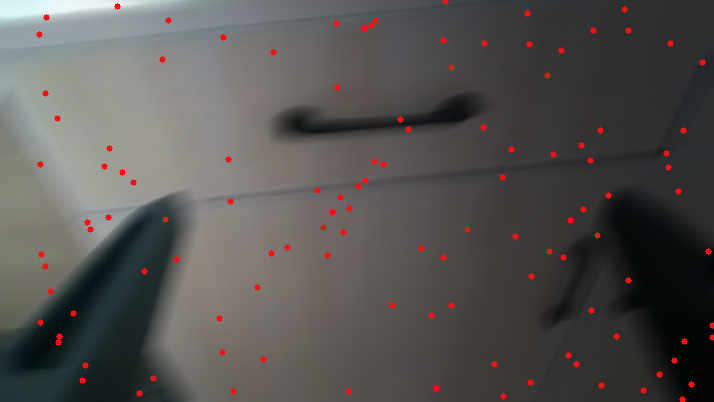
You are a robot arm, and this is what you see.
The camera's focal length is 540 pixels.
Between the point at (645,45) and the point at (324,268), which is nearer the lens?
The point at (645,45).
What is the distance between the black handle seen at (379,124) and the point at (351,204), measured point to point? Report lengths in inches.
3.8 inches.
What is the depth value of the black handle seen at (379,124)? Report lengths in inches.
14.6 inches.
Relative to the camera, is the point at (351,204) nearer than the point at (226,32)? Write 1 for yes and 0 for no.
0
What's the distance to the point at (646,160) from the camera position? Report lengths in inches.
18.8 inches.
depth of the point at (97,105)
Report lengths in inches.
13.2 inches.
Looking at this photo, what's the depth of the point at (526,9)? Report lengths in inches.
13.3 inches.
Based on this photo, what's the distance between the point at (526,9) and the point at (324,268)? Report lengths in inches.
11.2 inches.
